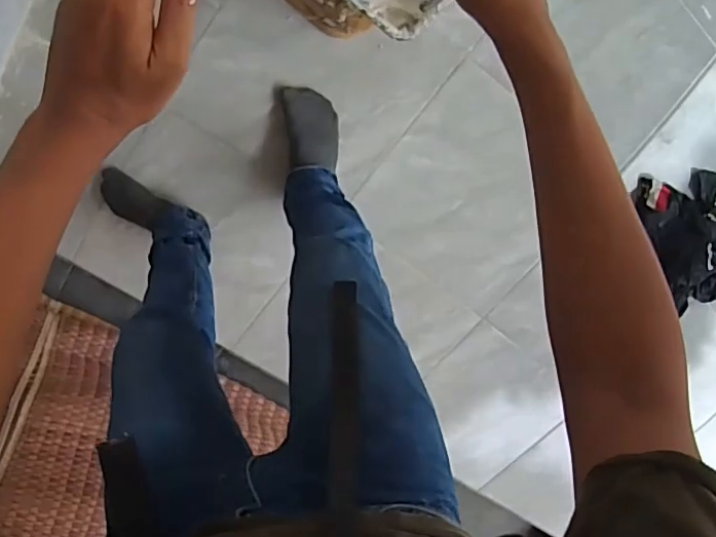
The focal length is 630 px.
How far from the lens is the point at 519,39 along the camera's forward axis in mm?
363

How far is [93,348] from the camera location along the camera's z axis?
50.32 inches

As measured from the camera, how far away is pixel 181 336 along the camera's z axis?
2.654 feet

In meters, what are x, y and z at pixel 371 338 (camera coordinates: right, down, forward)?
(0.014, 0.070, 0.638)

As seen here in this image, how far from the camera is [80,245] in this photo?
122.6 cm

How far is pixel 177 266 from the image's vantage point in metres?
1.035

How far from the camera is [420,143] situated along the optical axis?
1.193m

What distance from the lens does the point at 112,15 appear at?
0.285m

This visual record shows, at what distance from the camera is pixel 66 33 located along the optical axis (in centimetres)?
30.7

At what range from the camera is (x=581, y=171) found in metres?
0.347

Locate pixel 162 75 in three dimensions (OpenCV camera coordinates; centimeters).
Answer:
(-9.7, -10.4, 30.8)

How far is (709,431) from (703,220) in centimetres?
72.2

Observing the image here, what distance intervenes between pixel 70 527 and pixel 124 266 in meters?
0.544

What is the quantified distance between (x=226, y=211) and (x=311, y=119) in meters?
0.292

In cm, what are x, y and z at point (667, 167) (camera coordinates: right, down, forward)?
(68.3, -23.6, 125.3)

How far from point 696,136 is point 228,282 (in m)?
1.110
